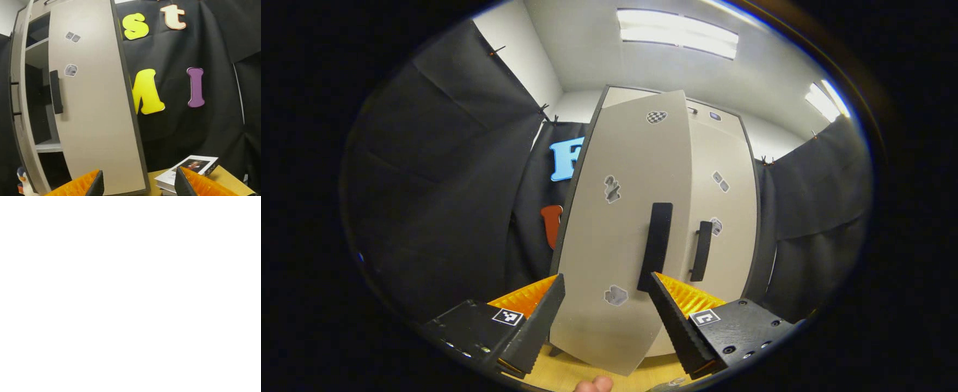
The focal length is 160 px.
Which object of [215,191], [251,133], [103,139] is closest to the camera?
[215,191]

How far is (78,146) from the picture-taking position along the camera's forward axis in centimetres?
43.7

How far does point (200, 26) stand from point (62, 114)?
3.797 ft

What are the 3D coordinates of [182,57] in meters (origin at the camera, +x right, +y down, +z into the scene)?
(0.353, -0.323, 1.031)

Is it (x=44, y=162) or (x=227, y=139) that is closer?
(x=44, y=162)

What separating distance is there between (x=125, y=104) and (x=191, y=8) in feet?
3.851

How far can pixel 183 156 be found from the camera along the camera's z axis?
0.999m

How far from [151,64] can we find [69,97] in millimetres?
708

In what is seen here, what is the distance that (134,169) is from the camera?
43.3cm

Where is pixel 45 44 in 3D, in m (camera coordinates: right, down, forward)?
(-0.328, -0.249, 0.524)

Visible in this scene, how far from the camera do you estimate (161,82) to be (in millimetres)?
1024

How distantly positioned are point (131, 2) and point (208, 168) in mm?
1302

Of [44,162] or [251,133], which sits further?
[251,133]

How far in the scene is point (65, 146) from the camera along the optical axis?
17.26 inches

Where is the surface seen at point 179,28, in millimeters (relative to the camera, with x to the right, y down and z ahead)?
(348, -589, 1034)

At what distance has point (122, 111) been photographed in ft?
1.489

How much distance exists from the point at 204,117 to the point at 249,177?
2.379ft

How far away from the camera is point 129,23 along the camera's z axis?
1.023 m

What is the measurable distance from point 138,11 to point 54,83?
0.970m

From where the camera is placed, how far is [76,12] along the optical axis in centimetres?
47.3

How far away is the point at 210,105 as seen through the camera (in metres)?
1.004

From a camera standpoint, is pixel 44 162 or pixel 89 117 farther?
pixel 44 162

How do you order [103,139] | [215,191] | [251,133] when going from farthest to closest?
[251,133]
[103,139]
[215,191]
